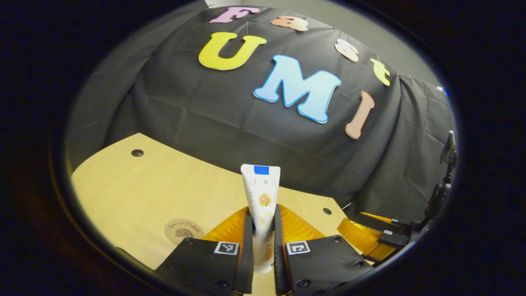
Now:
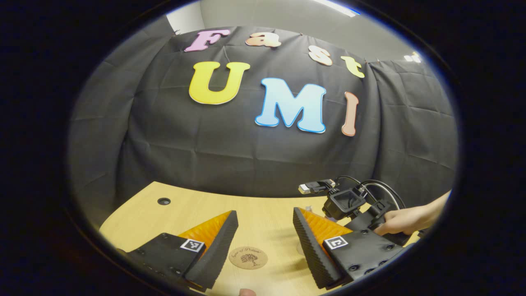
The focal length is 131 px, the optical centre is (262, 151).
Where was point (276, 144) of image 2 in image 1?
[269, 121]
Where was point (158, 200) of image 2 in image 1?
[133, 151]
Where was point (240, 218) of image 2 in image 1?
[201, 188]
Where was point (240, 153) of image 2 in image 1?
[228, 122]
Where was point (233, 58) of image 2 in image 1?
[252, 32]
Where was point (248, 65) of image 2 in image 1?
[265, 41]
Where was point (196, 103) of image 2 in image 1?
[202, 66]
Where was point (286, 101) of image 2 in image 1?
[293, 80]
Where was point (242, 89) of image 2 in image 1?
[250, 60]
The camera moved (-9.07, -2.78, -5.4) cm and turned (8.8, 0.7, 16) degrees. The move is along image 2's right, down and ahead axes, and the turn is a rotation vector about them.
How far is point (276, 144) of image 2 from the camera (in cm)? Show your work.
In image 1: (269, 121)
Lens distortion: too large to triangulate
Depth ≈ 74.3 cm
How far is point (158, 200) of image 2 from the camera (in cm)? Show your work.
In image 1: (133, 151)
Lens distortion: too large to triangulate
Depth ≈ 40.3 cm
